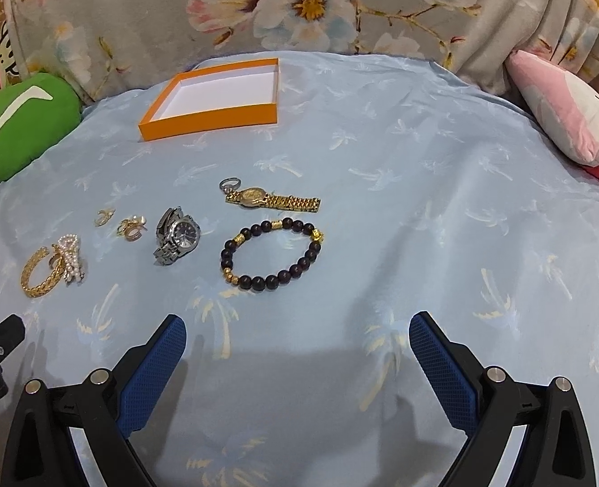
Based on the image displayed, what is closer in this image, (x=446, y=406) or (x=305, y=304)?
(x=446, y=406)

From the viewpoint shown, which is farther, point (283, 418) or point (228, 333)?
point (228, 333)

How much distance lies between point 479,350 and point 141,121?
46.9 centimetres

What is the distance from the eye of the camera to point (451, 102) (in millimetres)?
442

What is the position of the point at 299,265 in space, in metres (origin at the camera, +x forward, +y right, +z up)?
(0.174, 0.000, -0.014)

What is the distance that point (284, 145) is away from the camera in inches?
12.13

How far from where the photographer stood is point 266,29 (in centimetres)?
47.0

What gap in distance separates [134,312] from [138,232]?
3.07 inches

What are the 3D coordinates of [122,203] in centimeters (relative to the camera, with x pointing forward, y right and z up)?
(24.0, -18.1, 4.0)

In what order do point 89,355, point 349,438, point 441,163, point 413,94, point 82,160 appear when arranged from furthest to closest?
point 413,94 > point 82,160 > point 441,163 > point 89,355 > point 349,438

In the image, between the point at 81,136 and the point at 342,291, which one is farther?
the point at 81,136

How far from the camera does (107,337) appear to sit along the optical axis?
0.460ft

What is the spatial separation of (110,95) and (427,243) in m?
0.77

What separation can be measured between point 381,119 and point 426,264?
263 millimetres

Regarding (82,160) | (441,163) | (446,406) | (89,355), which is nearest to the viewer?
(446,406)

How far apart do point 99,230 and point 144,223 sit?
5.3 centimetres

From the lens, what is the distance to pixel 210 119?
344 millimetres

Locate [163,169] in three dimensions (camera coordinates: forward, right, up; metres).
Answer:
(0.282, -0.154, 0.084)

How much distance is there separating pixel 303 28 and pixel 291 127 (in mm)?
334

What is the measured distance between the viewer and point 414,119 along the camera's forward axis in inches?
13.61

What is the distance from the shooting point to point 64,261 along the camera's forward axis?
0.18 metres

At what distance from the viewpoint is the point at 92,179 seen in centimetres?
28.6

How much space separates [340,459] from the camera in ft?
0.32
